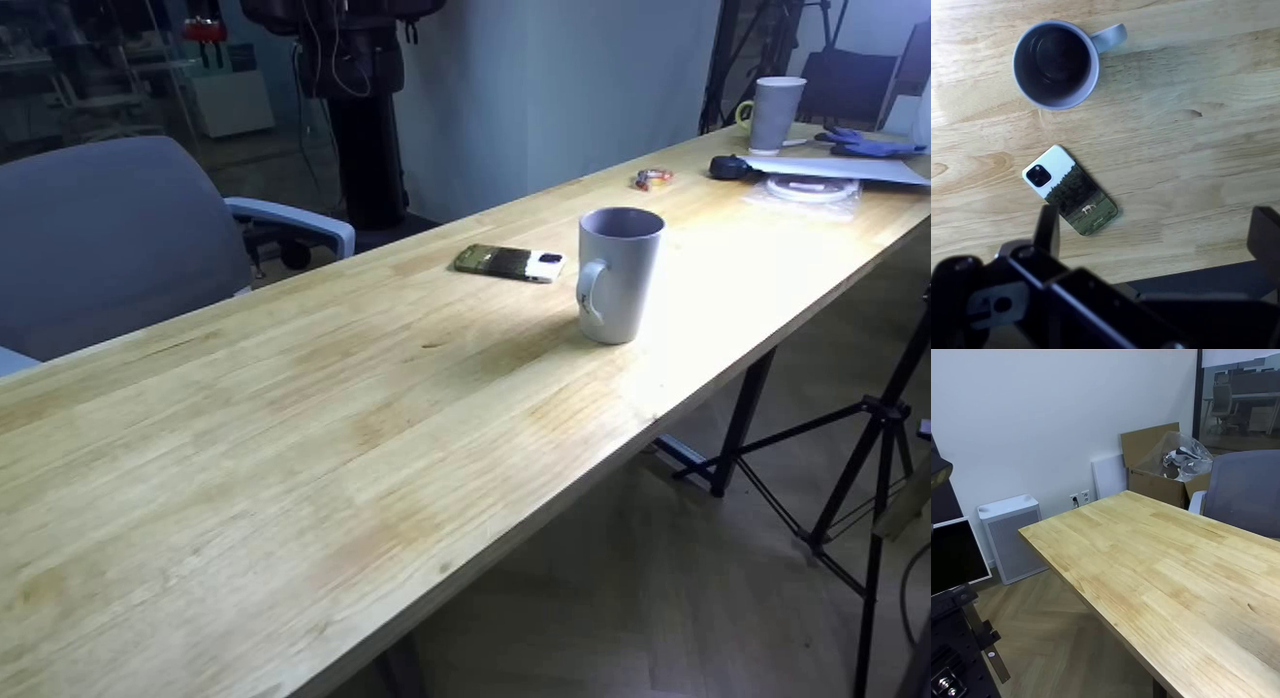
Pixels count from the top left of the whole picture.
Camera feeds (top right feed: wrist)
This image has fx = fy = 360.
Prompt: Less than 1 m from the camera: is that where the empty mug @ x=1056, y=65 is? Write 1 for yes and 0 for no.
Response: 1

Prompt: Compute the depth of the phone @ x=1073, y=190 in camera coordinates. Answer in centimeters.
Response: It's roughly 53.1 cm from the lens.

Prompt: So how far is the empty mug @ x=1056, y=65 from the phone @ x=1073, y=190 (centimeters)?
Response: Around 18.2 cm, point to point.

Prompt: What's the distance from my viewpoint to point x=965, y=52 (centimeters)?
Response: Close to 45.0 cm.

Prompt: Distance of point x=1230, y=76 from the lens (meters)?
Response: Depth: 0.492 m.

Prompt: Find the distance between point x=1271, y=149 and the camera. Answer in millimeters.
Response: Roughly 543 mm.

